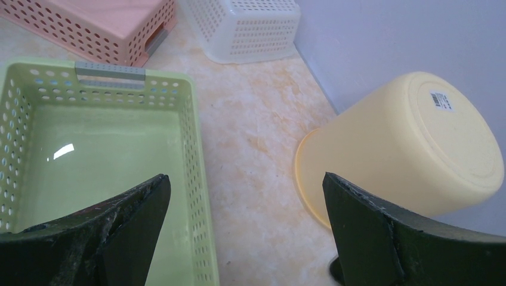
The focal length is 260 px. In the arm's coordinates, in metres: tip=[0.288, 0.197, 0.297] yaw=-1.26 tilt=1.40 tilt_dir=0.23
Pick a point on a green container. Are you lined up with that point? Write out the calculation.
Green container: at (101, 128)
Going straight down, the gripper lands at: (168, 245)
Error right in the image ≈ -0.129 m
Error up in the image ≈ 0.165 m
Image right, in the arm's axes = (cos(yaw), sin(yaw)) = (cos(-1.26), sin(-1.26)) = (0.306, -0.952)
Image up, in the arm's axes = (-sin(yaw), cos(yaw)) = (0.952, 0.306)
Move = error right * image right + error up * image up = -0.129 * (0.306, -0.952) + 0.165 * (0.952, 0.306) = (0.118, 0.173) m
Target = tip + move = (0.288, 0.197) + (0.118, 0.173) = (0.406, 0.370) m
Distance to move = sqrt(0.118^2 + 0.173^2) = 0.209 m
Lined up (within 0.02 m)? 0.209 >= 0.02, so no
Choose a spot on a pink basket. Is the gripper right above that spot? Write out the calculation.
Pink basket: at (113, 31)
Going straight down, the gripper lands at: (168, 245)
Error right in the image ≈ -0.140 m
Error up in the image ≈ 0.286 m
Image right, in the arm's axes = (cos(yaw), sin(yaw)) = (cos(-1.26), sin(-1.26)) = (0.306, -0.952)
Image up, in the arm's axes = (-sin(yaw), cos(yaw)) = (0.952, 0.306)
Move = error right * image right + error up * image up = -0.140 * (0.306, -0.952) + 0.286 * (0.952, 0.306) = (0.229, 0.221) m
Target = tip + move = (0.288, 0.197) + (0.229, 0.221) = (0.517, 0.418) m
Distance to move = sqrt(0.229^2 + 0.221^2) = 0.318 m
Lined up (within 0.02 m)? 0.318 >= 0.02, so no
